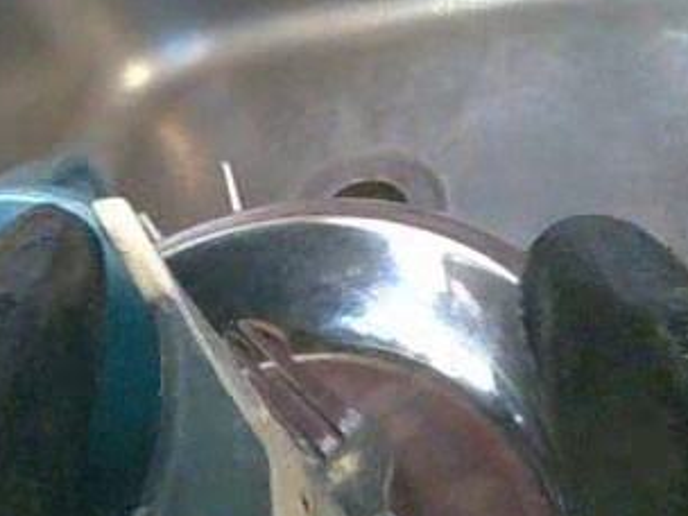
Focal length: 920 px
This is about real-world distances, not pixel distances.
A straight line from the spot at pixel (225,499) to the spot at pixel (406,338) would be 4.5 inches long.
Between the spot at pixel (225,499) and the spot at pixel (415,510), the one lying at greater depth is the spot at pixel (415,510).
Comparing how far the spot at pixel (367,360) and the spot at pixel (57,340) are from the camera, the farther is the spot at pixel (367,360).
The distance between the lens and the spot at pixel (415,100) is 19.6 inches.
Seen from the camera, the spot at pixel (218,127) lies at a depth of 21.2 inches.
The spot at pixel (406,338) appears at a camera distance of 7.9 inches.
